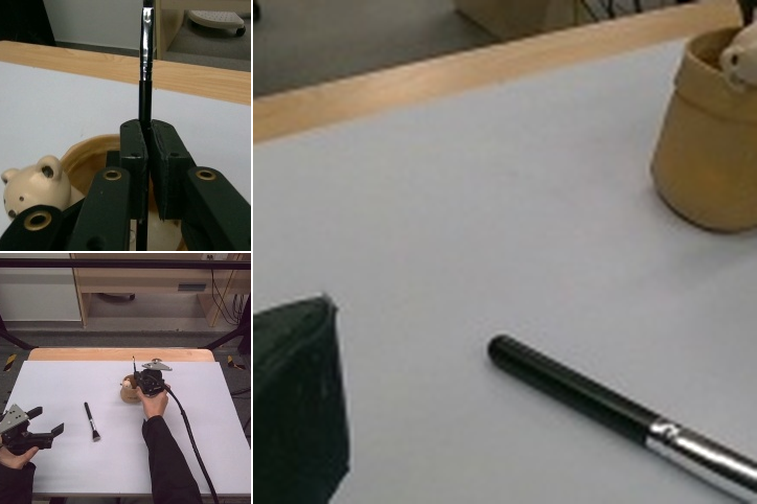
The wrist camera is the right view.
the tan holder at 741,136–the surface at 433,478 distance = 8 inches
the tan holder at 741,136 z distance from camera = 13 inches
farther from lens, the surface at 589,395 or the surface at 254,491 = the surface at 589,395
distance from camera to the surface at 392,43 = 82 inches
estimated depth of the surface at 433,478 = 10 inches
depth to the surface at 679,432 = 10 inches
